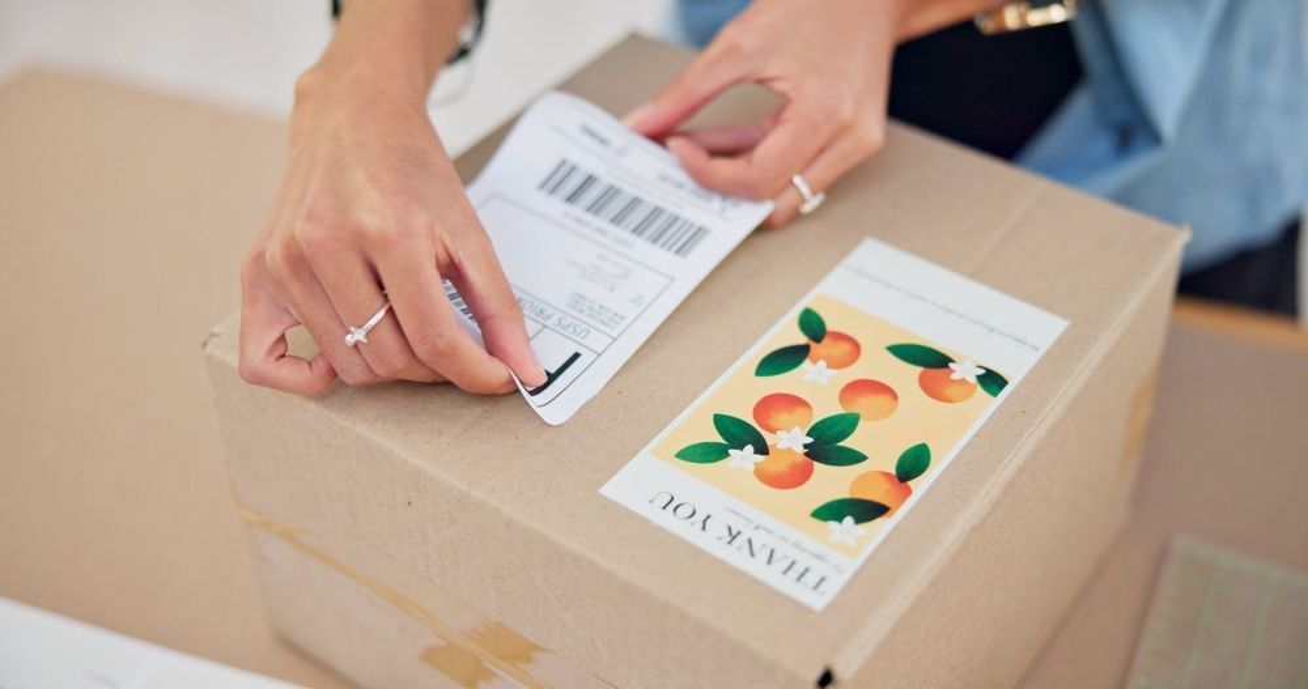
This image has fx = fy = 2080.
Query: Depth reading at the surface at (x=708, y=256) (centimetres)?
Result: Approximately 72.5 cm
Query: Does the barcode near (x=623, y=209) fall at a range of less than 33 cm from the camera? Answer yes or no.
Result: No
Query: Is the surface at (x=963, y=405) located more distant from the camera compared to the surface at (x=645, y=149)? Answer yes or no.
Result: No
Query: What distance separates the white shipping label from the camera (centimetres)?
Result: Approximately 73.3 cm
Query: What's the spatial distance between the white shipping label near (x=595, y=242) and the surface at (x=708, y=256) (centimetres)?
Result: Approximately 4.1 cm
